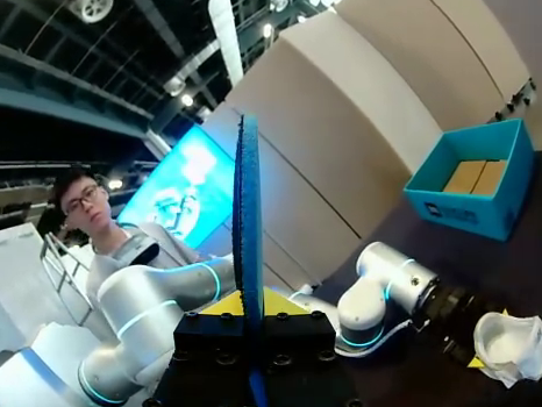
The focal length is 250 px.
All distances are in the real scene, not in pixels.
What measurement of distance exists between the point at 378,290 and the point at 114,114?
7.94 m

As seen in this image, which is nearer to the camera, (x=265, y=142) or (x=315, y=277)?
(x=265, y=142)

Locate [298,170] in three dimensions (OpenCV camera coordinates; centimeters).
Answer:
(22.3, -26.9, 197.6)

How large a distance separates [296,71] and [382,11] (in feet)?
3.34

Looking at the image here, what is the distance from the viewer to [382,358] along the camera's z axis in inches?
17.89

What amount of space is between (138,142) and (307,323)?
27.459ft

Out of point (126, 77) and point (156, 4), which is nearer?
point (156, 4)

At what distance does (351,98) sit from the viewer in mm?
1544

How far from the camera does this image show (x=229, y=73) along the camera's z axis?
23.645ft

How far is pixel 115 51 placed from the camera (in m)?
4.49

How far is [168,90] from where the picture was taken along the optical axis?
6689 millimetres

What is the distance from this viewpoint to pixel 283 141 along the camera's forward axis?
1885 millimetres

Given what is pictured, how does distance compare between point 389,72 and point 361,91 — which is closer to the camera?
point 361,91

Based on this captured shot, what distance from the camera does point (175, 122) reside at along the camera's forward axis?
7.84m

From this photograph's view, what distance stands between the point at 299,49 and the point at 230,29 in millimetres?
5811

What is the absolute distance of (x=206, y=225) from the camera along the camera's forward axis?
68.75 inches

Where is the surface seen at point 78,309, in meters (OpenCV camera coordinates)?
(-1.514, 0.868, 1.367)

